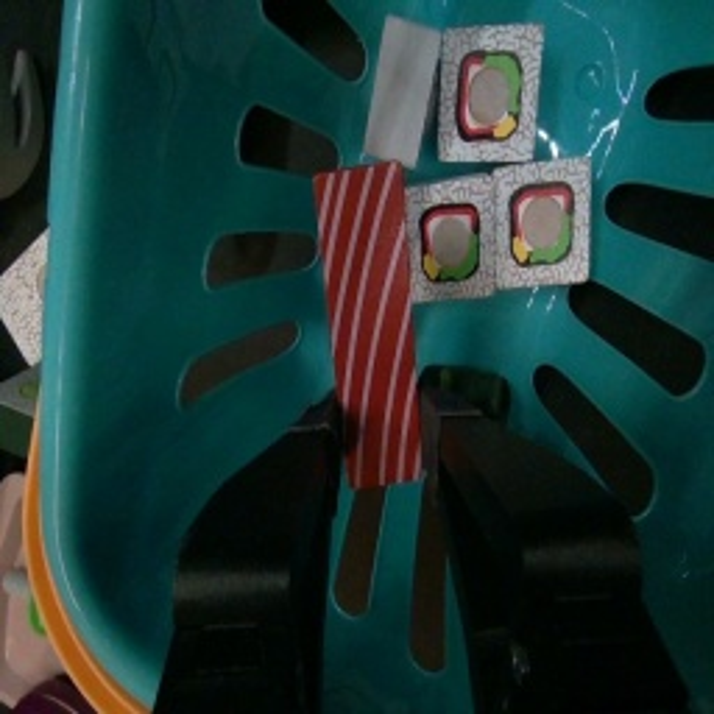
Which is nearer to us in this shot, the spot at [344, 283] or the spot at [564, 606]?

the spot at [564, 606]

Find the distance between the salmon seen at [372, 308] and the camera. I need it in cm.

12.6 cm

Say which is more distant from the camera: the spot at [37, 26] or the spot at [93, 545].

the spot at [37, 26]

